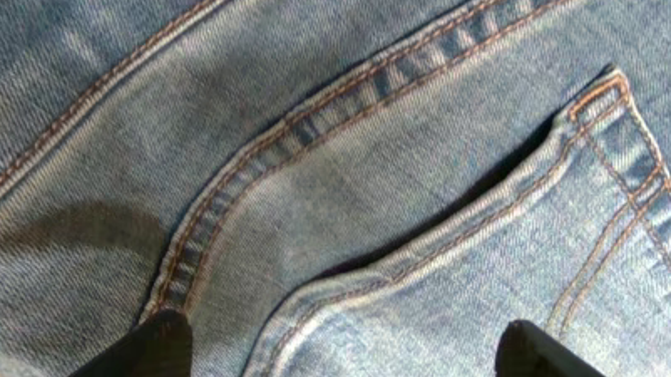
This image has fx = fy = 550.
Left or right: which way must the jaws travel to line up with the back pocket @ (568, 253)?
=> right
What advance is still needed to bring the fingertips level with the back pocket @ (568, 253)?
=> 2.6 inches
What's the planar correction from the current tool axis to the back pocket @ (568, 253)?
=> right by 2.7 inches / down by 1.3 inches
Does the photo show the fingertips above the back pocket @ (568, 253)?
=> no
